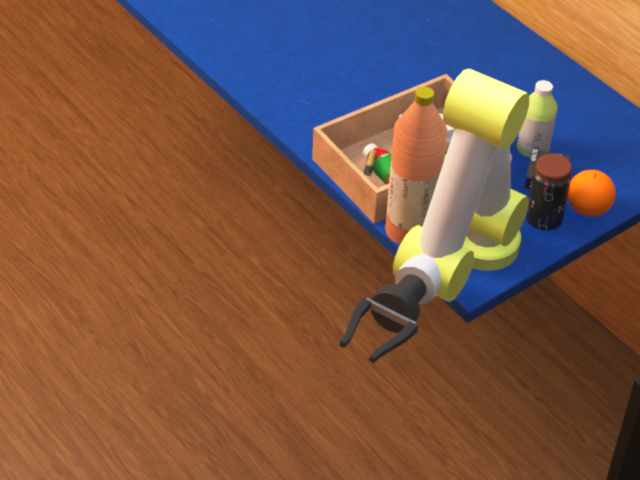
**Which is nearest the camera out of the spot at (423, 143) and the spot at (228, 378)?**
spot at (423, 143)

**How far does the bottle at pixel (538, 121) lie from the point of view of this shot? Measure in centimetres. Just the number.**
267

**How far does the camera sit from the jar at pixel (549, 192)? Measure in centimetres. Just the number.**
252

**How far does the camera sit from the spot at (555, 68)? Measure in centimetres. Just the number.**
292

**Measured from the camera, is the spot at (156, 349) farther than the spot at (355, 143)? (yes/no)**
Yes

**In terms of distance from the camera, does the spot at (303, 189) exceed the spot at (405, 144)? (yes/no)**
Yes

